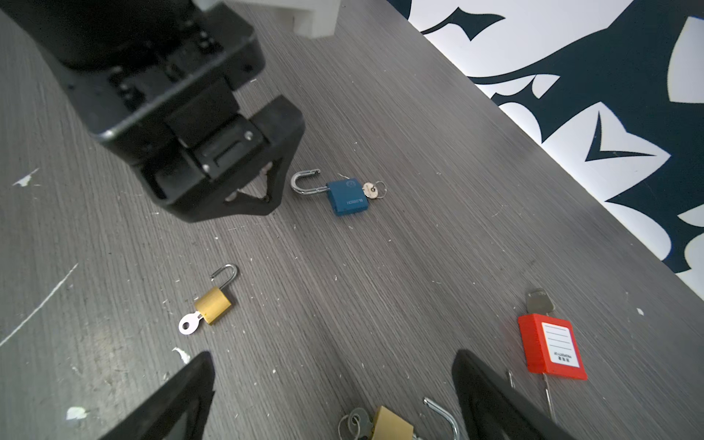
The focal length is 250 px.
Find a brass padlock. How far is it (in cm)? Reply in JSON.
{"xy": [213, 303], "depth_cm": 19.0}
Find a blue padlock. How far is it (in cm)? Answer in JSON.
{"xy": [345, 196], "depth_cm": 25.7}
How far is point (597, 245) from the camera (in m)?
0.320
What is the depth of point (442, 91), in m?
0.421
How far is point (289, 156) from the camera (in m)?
0.130
